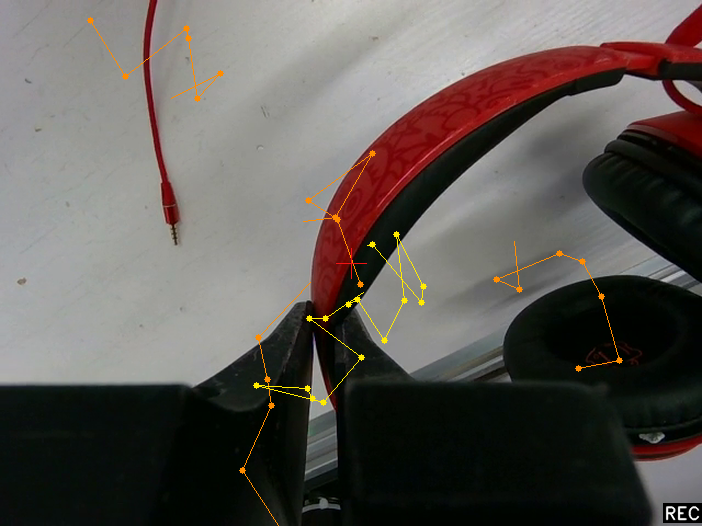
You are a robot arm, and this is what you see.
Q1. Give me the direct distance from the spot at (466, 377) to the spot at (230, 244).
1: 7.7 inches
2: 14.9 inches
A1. 1: 7.7 inches

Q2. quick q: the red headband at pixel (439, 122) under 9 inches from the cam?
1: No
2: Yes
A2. 2: Yes

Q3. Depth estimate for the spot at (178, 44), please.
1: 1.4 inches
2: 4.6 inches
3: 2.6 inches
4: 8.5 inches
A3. 4: 8.5 inches

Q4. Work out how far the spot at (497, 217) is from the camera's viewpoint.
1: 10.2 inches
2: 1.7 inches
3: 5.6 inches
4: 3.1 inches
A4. 1: 10.2 inches

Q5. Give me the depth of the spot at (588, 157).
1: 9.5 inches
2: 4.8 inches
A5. 1: 9.5 inches

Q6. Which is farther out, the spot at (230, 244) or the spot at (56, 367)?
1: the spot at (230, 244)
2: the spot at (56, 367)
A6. 2: the spot at (56, 367)

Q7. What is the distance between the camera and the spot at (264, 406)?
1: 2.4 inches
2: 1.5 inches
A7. 1: 2.4 inches

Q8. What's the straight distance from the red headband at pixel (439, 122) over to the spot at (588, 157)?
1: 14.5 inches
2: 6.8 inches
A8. 2: 6.8 inches

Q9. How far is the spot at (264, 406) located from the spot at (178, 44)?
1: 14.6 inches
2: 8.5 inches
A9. 2: 8.5 inches

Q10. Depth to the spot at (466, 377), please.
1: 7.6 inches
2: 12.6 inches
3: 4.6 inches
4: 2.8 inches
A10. 2: 12.6 inches

